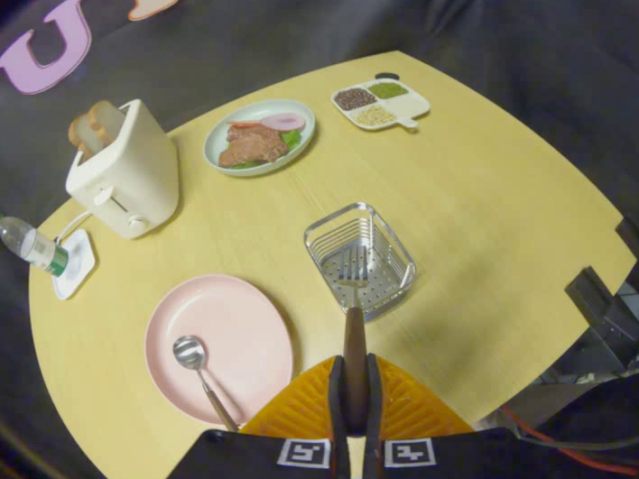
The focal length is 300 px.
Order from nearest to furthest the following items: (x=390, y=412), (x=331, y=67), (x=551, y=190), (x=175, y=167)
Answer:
(x=390, y=412) → (x=551, y=190) → (x=175, y=167) → (x=331, y=67)

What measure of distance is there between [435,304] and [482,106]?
0.50 meters

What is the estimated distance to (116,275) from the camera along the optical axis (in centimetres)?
40.8

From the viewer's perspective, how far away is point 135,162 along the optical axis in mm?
340

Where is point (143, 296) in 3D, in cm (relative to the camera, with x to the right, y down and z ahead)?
(-27.0, 9.4, 38.3)

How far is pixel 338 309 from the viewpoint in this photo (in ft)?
1.11

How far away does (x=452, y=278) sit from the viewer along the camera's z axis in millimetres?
332

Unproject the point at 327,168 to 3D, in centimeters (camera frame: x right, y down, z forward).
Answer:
(1.0, -12.9, 45.7)

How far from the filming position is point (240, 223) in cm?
42.5

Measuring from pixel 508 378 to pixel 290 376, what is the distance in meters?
0.25

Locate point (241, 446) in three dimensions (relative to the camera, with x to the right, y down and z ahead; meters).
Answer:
(-0.025, 0.067, 0.062)

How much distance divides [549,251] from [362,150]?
345 mm

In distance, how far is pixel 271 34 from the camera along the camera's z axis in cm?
54.1

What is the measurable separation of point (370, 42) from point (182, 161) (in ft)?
2.03

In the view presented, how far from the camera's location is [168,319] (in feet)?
1.13

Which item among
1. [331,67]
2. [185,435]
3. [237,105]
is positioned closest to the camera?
[185,435]

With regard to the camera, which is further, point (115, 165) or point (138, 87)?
point (138, 87)

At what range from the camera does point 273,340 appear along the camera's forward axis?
321 mm

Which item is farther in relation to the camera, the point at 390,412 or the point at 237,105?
the point at 237,105

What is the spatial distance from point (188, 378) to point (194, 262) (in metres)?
0.18

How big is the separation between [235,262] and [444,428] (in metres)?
0.36

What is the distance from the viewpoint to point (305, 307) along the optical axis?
0.35 m
